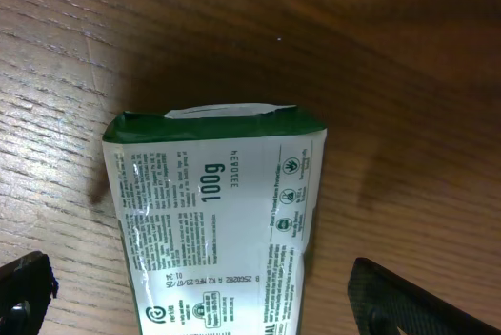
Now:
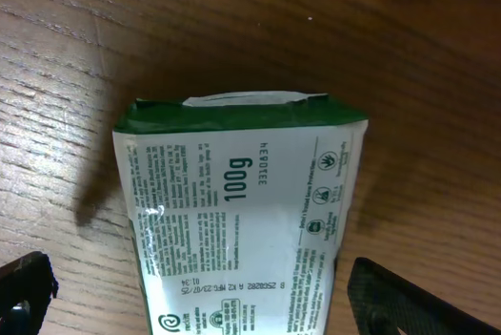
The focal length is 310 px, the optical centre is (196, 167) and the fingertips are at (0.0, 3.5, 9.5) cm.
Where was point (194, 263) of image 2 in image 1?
[177, 259]
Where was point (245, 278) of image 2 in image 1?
[223, 272]
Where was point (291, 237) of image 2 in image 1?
[263, 234]
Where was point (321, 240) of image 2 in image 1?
[290, 236]
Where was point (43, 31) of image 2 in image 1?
[40, 50]
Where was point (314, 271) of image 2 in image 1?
[285, 265]
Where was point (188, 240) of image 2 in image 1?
[170, 238]
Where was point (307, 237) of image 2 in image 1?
[277, 234]
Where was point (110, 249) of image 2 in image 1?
[102, 249]
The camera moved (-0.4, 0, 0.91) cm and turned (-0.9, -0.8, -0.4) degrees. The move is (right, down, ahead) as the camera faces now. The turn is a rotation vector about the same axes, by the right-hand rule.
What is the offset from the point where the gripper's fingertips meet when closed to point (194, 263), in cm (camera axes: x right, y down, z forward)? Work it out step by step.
Same point in image 1: (177, 259)
Lens distortion: small
With the camera's turn undone = (177, 259) rotated by (0.9, 0.8, 0.4) degrees = (181, 254)
Parallax in x = 181 − 194 = -13 px
Pixels from centre = 181 − 196 = -15 px
Depth = (focal length × move right − pixels from centre × move ahead) ÷ parallax = (310 × (-0.4) − (-15) × 0.91) ÷ (-13) = (-124 − (-13.65)) ÷ (-13) = -110.35 ÷ (-13) = 8.5 cm
Right of the camera = (x − centre x) × depth ÷ focal length = (194 − 196) × 8.5 ÷ 310 = -0.1 cm
Down from the camera = (y − centre y) × depth ÷ focal length = (263 − 167) × 8.5 ÷ 310 = 2.6 cm
Offset = (right, down, depth) − fingertips = (-0.1, 2.6, 8.5) − (0.0, 3.5, 9.5) = (-0.1, -0.9, -1.0) cm
Between the fingers? maybe
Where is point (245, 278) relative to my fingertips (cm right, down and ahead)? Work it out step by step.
Same point in image 1: (223, 272)
Lens distortion: small
With the camera's turn undone = (223, 272) rotated by (0.9, 0.8, 0.4) degrees = (227, 267)
Parallax in x = 227 − 245 = -18 px
Pixels from centre = 227 − 196 = 31 px
Depth = (focal length × move right − pixels from centre × move ahead) ÷ parallax = (310 × (-0.4) − 31 × 0.91) ÷ (-18) = (-124 − 28.21) ÷ (-18) = -152.21 ÷ (-18) = 8.5 cm
Right of the camera = (x − centre x) × depth ÷ focal length = (245 − 196) × 8.5 ÷ 310 = 1.3 cm
Down from the camera = (y − centre y) × depth ÷ focal length = (278 − 167) × 8.5 ÷ 310 = 3.0 cm
Offset = (right, down, depth) − fingertips = (1.3, 3.0, 8.5) − (0.0, 3.5, 9.5) = (1.3, -0.5, -1.0) cm
Between the fingers? yes
